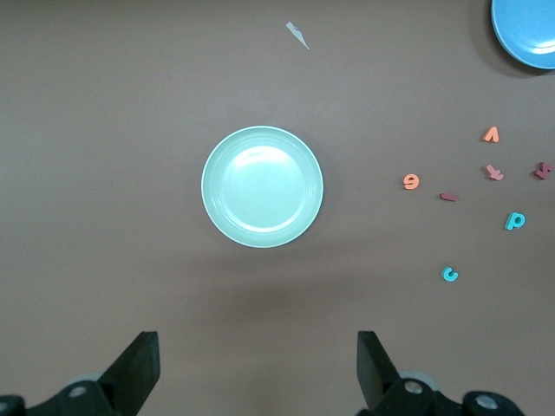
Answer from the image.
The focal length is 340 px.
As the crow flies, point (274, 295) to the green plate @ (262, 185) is 19.2cm.
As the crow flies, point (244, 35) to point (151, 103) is 19.0cm.
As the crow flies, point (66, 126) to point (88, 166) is 7.5cm.
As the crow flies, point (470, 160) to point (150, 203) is 54.8cm.
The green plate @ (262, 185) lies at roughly 56.3cm from the camera.
